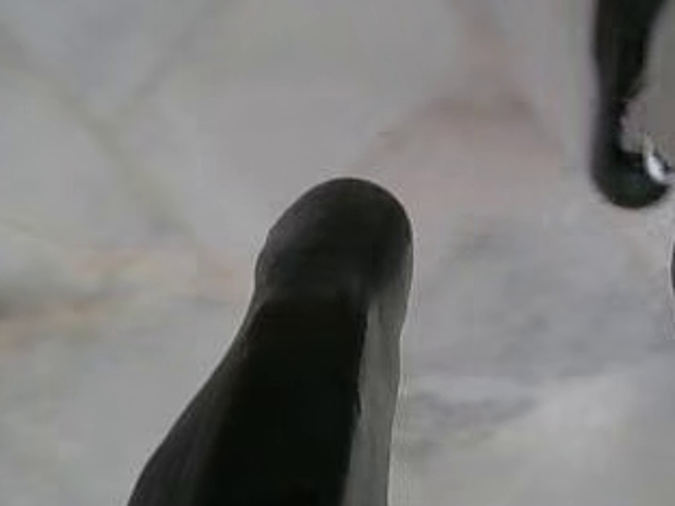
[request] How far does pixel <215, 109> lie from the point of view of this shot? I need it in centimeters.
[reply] 58.6 cm, roughly.
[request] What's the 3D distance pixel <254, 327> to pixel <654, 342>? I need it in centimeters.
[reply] That's roughly 57.1 cm.
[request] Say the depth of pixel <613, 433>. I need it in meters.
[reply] The depth is 0.623 m.
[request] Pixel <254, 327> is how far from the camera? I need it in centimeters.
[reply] 7.5 cm or so.
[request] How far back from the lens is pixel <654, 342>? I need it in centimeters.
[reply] That's 59.3 cm.
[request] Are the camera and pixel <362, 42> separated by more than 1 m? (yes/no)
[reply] No.
